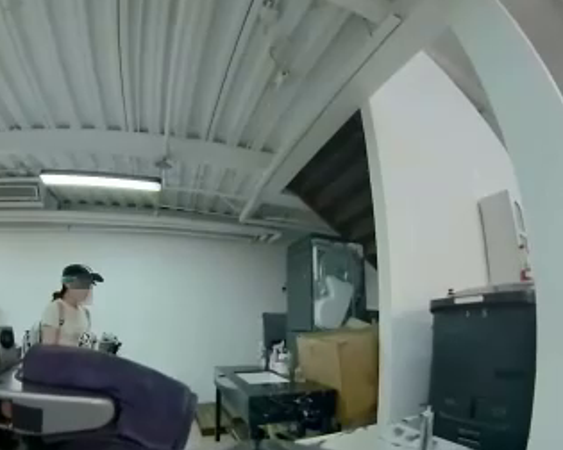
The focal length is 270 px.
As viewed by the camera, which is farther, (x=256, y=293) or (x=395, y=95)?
(x=256, y=293)

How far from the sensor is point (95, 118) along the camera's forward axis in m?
2.041

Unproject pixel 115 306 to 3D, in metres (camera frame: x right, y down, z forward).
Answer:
(-2.134, 0.938, 2.973)

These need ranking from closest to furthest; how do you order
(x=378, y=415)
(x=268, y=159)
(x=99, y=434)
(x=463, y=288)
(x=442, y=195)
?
(x=99, y=434), (x=378, y=415), (x=463, y=288), (x=442, y=195), (x=268, y=159)

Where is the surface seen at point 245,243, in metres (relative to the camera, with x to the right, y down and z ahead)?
(-0.528, 0.268, 4.034)

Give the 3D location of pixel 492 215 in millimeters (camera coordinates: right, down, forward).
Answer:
(1666, -172, 1929)

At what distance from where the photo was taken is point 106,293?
298.5 centimetres

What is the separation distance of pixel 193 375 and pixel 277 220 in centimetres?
235.5

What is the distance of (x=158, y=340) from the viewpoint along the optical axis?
3.019 meters

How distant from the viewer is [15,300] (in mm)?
2455

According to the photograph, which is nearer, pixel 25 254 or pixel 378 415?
pixel 378 415

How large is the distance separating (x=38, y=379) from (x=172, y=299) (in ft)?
11.489

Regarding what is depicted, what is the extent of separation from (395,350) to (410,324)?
177 mm

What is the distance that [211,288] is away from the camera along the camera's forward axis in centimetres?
356.7

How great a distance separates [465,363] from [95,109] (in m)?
2.905

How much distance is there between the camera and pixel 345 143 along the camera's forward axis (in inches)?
92.19

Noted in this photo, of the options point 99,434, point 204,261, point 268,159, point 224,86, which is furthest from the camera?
point 204,261

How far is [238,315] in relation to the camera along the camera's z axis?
356.0 cm

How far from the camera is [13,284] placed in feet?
8.261

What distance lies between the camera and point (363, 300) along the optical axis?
90.37 inches

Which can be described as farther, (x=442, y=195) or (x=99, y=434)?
(x=442, y=195)

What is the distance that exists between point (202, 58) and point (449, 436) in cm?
256.2

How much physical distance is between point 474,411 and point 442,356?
0.944ft
